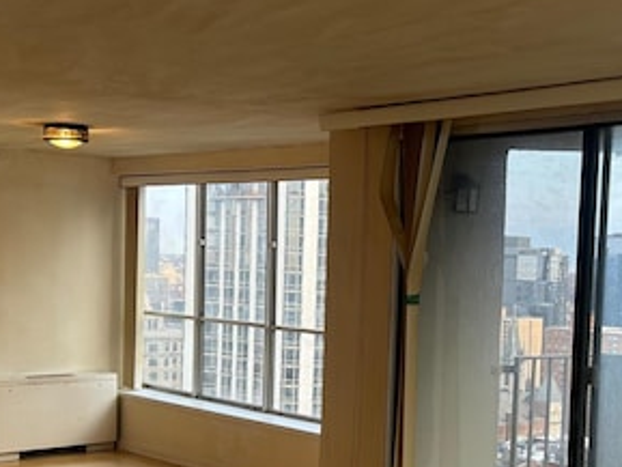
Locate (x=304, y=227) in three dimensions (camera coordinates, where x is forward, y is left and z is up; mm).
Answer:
(6960, 35, 39)

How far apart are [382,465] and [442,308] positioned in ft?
2.91

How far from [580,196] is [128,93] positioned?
2.17 meters

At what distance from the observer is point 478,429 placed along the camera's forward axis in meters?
4.75

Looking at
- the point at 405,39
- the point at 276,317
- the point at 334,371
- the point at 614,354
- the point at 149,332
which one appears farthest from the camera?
the point at 149,332

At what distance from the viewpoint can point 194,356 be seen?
788 cm

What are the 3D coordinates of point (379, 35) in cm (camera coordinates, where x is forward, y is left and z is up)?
(339, -23, 65)

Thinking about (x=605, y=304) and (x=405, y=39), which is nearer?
(x=405, y=39)

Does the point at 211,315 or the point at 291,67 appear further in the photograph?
the point at 211,315

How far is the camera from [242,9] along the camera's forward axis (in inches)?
123

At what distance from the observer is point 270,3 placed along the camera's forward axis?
9.96ft

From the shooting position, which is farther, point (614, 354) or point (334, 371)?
point (334, 371)

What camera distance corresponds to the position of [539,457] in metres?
4.40

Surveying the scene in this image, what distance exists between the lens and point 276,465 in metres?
6.73

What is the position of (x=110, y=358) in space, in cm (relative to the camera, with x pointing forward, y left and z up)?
(850, 163, -104)

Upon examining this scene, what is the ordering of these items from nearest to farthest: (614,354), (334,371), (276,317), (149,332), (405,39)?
1. (405,39)
2. (614,354)
3. (334,371)
4. (276,317)
5. (149,332)

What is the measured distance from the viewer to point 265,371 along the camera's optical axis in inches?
282

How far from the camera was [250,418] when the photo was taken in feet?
23.0

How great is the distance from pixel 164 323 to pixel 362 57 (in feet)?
15.9

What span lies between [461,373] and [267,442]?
230 cm

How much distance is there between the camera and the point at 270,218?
7.17 m

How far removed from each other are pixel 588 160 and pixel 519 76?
1.84ft

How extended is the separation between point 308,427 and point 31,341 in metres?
2.61
